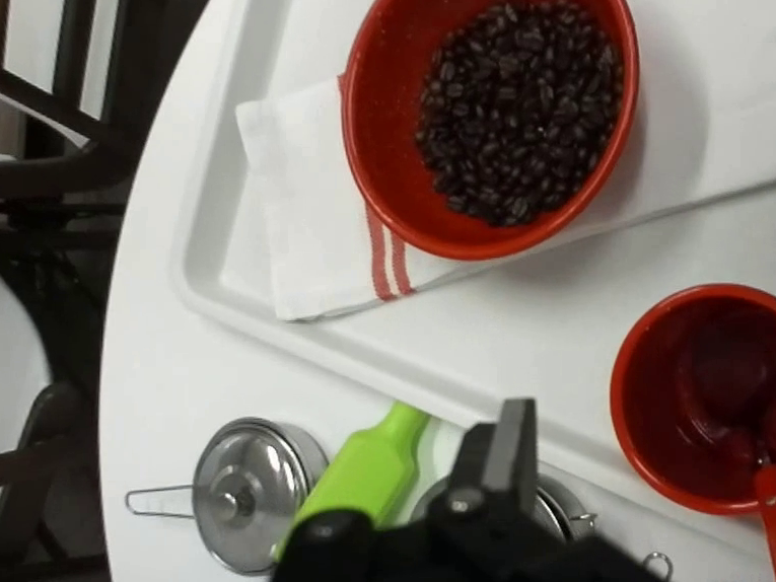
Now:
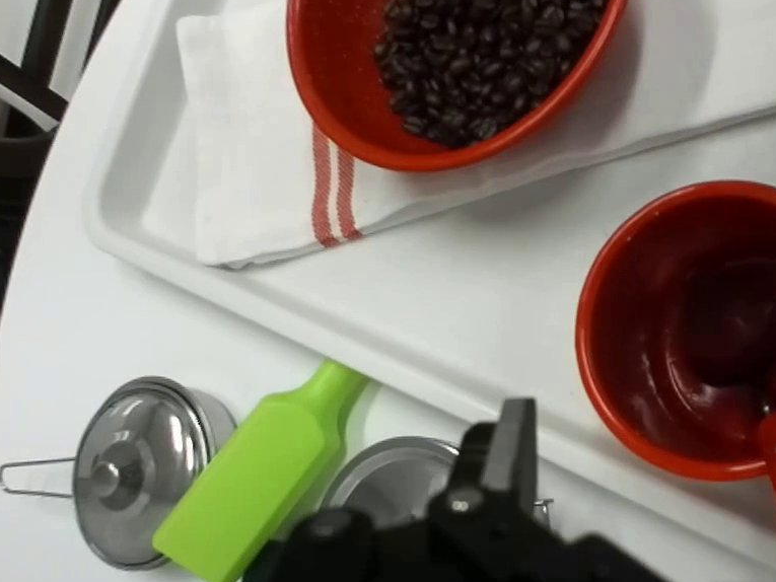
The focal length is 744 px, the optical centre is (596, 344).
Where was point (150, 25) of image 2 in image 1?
[211, 105]
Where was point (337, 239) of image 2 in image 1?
[395, 296]
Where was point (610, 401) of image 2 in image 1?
[641, 455]
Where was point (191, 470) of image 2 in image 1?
[293, 493]
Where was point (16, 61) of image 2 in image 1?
[47, 88]
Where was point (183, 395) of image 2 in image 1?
[277, 432]
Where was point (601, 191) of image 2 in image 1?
[618, 253]
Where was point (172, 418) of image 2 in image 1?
[269, 448]
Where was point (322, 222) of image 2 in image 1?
[381, 282]
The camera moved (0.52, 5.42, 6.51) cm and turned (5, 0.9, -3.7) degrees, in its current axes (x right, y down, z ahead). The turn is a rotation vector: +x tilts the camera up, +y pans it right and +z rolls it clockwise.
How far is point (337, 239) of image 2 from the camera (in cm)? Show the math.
Match in image 1: (395, 296)
Lens distortion: small
Corrected for the turn = (395, 296) rotated by (-5, -0.9, 3.7) degrees = (384, 348)
Shift in y = 348 - 239 = 109 px
Pixels from centre = 348 - 344 = 4 px
Depth = (focal length * move down - pixels from centre * move ahead) / shift = (744 * 5.42 - 4 * 6.51) / 109 = (4032.48 - 26.04) / 109 = 4006.44 / 109 = 36.8 cm
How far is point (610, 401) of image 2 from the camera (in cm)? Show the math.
Match in image 1: (641, 455)
Lens distortion: small
Corrected for the turn = (641, 455) rotated by (-5, -0.9, 3.7) degrees = (620, 525)
Shift in y = 525 - 401 = 124 px
Pixels from centre = 525 - 344 = 181 px
Depth = (focal length * move down - pixels from centre * move ahead) / shift = (744 * 5.42 - 181 * 6.51) / 124 = (4032.48 - 1178.31) / 124 = 2854.17 / 124 = 23.0 cm
